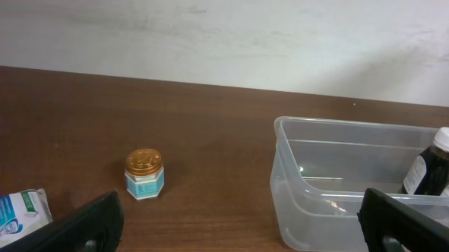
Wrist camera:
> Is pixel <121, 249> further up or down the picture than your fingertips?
down
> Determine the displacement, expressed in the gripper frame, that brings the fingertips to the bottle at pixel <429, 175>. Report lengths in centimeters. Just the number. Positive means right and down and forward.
+24.1, +13.7, +18.0
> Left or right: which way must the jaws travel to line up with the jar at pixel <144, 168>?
left
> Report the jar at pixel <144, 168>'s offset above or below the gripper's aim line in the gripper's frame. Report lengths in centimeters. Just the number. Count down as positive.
+10.2
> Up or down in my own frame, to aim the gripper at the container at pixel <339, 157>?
down
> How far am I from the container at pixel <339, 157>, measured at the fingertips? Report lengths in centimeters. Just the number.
29.0
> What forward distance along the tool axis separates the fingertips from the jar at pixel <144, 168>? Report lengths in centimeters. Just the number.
15.1
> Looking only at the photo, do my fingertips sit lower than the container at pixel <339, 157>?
yes
